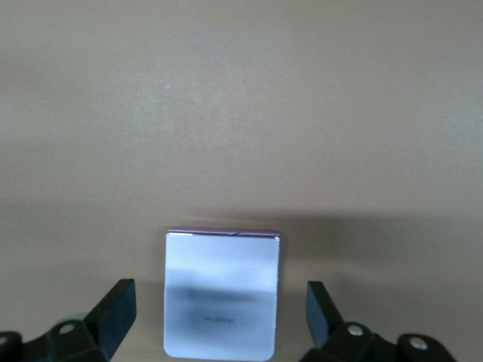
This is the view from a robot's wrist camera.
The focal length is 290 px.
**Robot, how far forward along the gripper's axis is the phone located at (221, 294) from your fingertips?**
About 0.020 metres.

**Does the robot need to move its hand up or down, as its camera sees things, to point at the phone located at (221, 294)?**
Down.

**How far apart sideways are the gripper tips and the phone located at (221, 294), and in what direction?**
0.003 metres to the left.

